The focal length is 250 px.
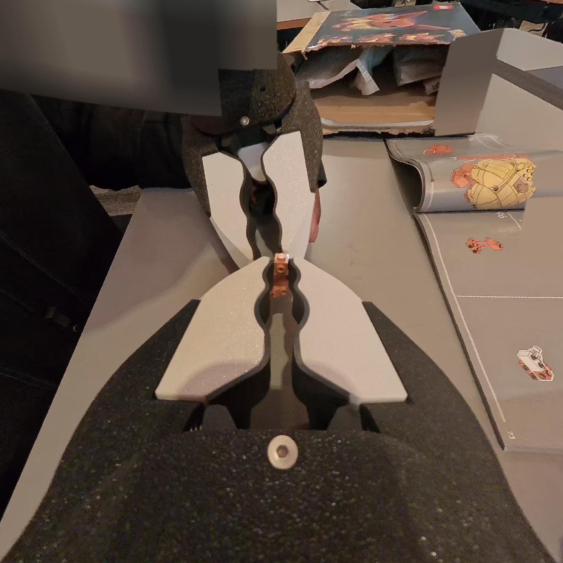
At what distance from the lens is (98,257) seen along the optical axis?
0.251 meters

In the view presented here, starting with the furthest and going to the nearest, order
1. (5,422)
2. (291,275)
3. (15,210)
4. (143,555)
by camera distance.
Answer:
(15,210) > (5,422) > (291,275) > (143,555)

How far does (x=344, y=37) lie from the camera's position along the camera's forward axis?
1.190 feet

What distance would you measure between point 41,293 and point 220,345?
0.620ft

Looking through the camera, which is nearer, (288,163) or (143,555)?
(143,555)

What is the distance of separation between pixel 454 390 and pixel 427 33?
49.4 centimetres

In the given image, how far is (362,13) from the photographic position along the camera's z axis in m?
0.460

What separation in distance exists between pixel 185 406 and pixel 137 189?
2218mm

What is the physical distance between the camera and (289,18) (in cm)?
135.6

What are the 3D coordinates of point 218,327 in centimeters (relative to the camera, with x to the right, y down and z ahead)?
(-2.1, 1.5, 8.3)

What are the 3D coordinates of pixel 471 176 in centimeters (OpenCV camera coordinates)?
(16.5, -9.1, 21.7)

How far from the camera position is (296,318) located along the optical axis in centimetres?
10.8

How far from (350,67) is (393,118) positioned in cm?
10.6

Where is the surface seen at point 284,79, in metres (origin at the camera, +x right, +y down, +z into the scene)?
(0.002, -0.127, 0.157)

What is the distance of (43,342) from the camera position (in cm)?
17.9

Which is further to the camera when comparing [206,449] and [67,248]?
[67,248]

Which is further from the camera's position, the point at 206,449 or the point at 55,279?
the point at 55,279

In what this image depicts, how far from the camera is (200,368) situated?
0.070 m

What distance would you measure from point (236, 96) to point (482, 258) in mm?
221

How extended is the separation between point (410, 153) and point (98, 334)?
0.368 metres

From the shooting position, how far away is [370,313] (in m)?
0.091

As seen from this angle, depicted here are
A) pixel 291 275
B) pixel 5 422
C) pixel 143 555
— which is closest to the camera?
pixel 143 555

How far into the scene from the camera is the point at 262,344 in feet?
0.255
